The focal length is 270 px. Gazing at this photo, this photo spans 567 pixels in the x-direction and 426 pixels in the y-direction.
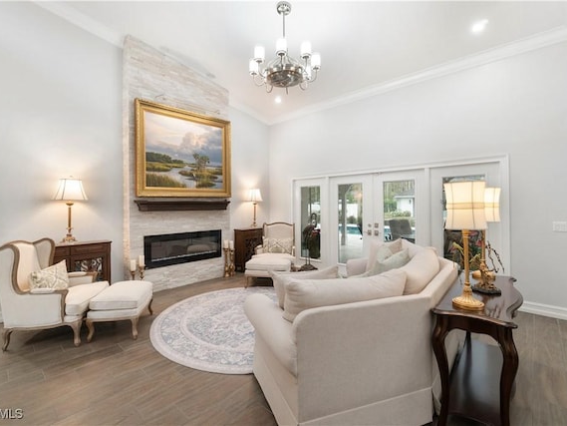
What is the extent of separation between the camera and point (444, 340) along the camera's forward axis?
6.09ft

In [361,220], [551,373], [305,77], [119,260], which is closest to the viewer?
[551,373]

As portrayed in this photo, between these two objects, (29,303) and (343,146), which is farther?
(343,146)

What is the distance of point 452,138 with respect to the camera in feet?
13.8

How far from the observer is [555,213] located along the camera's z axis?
11.5ft

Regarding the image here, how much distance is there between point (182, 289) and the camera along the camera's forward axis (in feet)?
15.3

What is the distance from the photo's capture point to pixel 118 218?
4.38 metres

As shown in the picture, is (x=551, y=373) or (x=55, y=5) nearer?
(x=551, y=373)

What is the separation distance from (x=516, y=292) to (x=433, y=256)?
0.61m

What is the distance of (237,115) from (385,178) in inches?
139

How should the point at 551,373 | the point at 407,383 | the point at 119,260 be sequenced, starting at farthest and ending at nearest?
1. the point at 119,260
2. the point at 551,373
3. the point at 407,383

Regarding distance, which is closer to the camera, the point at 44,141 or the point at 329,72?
the point at 44,141

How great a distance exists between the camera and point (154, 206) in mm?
4541

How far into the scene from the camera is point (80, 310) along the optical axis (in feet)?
9.06

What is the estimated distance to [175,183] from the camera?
4.83 meters

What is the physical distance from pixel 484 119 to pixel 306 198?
3.43 m

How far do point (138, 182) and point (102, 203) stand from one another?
25.1 inches

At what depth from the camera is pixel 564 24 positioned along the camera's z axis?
10.8 feet

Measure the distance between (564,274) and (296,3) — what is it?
4.67 m

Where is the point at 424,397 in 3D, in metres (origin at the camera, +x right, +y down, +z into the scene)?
(0.89, 1.18, 1.75)

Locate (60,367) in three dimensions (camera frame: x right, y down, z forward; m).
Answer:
(-2.03, 1.40, 2.36)

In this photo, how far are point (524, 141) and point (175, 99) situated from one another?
5.41 meters

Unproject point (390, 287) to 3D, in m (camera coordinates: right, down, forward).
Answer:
(0.67, 0.48, 1.74)
